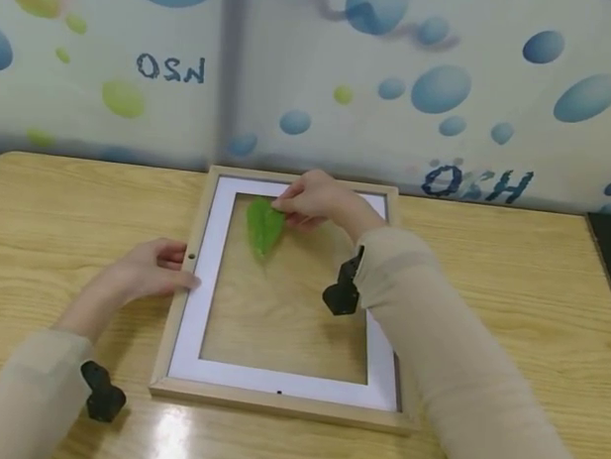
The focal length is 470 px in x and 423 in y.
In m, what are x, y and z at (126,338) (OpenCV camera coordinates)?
(-0.182, 0.123, 0.453)

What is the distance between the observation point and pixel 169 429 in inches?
15.46

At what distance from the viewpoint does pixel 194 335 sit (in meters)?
0.449

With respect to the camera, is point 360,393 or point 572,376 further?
point 572,376

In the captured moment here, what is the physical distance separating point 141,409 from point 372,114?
0.441 m

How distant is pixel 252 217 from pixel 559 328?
0.353 meters

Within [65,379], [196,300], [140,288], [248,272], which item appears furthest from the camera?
[248,272]

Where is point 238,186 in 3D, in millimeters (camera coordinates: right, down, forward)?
(-85, -61, 592)

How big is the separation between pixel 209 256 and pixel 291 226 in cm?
11.0

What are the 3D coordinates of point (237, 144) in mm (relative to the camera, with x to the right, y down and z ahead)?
(-87, -121, 604)

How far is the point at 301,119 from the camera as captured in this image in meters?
0.591

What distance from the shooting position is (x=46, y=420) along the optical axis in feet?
0.943

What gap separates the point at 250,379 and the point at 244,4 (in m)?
0.398

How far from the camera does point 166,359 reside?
420mm

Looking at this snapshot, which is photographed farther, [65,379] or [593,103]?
[593,103]

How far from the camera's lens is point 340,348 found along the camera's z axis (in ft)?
1.580

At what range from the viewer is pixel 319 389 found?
43.6 cm

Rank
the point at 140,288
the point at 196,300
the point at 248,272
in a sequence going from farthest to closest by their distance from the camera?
the point at 248,272
the point at 196,300
the point at 140,288

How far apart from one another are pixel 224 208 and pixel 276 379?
23.6 centimetres

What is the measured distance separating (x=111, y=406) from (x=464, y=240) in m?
0.463

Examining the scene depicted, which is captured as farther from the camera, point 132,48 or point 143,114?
point 143,114

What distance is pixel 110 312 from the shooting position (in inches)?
15.23

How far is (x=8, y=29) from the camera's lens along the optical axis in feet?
1.571
